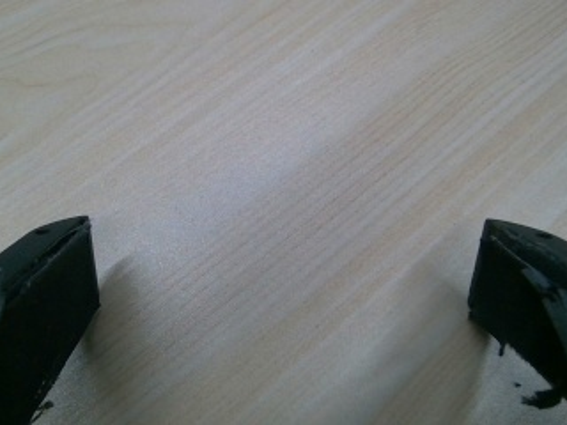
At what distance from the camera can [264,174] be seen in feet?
0.386

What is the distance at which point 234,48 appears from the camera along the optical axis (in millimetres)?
139

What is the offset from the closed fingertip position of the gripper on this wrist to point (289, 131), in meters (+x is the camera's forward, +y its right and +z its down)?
(0.011, 0.003, -0.034)

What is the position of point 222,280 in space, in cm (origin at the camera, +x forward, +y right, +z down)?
(10.3, -1.7, 1.8)

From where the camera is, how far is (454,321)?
10.4 centimetres

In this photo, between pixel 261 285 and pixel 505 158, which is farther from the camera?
pixel 505 158

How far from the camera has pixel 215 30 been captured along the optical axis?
14.2 centimetres

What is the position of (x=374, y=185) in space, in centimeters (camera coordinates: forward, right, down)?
(11.9, 2.7, -0.8)

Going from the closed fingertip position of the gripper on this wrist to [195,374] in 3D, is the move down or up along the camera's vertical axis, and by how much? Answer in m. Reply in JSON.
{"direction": "down", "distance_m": 0.032}

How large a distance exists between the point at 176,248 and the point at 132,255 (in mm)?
12

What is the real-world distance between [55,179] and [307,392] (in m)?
0.094

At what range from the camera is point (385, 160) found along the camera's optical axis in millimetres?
123

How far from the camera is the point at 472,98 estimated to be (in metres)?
0.137

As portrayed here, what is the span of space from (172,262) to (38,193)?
0.047 metres

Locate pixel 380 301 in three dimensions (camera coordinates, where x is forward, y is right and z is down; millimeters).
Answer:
(104, 25, 24)

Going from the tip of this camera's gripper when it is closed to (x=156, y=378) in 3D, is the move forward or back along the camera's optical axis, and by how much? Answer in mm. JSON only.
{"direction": "back", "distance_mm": 23}

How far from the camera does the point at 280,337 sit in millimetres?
98

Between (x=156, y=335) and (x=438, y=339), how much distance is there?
72mm

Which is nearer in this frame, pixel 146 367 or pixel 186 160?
pixel 146 367

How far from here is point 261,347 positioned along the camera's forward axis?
9.7cm

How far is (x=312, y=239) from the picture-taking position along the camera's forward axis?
110mm

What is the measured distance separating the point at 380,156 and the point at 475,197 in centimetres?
3.0

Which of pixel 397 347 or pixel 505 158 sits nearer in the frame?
pixel 397 347

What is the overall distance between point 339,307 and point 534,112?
0.316 feet

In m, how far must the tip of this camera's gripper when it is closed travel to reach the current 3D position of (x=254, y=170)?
0.022
